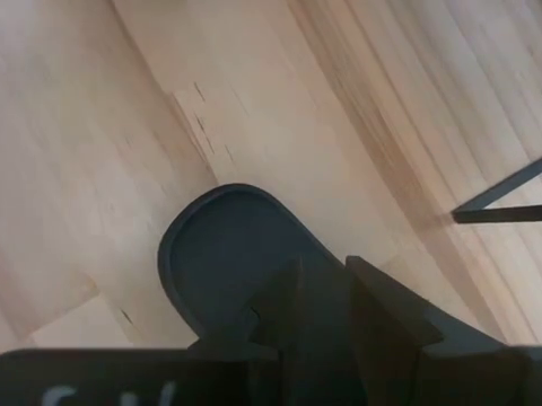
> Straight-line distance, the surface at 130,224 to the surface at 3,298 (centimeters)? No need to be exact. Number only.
8
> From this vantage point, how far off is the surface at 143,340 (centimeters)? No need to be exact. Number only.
22
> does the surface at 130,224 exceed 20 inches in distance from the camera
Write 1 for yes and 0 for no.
0
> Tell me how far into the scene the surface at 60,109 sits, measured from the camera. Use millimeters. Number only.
228
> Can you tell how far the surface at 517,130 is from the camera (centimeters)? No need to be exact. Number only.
32
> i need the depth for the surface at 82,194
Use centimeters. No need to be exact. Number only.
22
